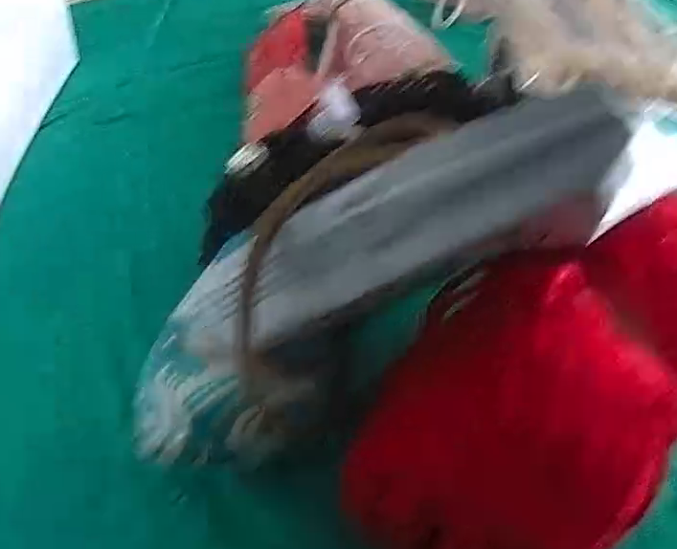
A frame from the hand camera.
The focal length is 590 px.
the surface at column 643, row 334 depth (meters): 0.104
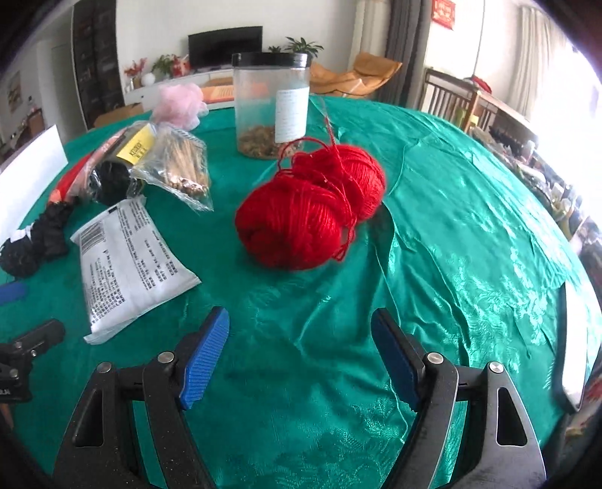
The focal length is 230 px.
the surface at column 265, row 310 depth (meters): 0.122
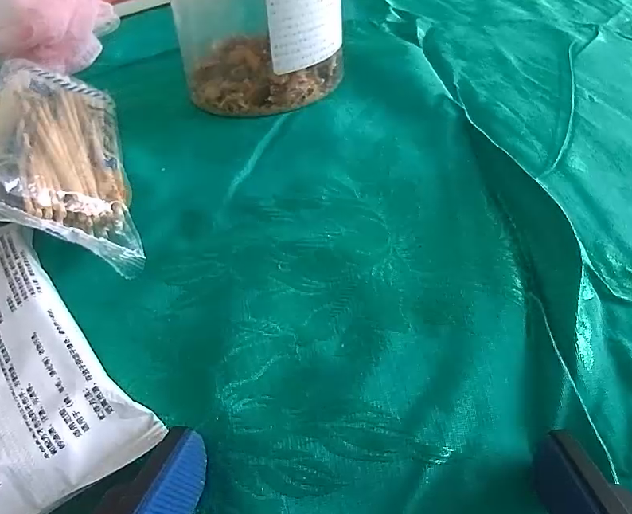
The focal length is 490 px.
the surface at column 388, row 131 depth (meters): 0.198
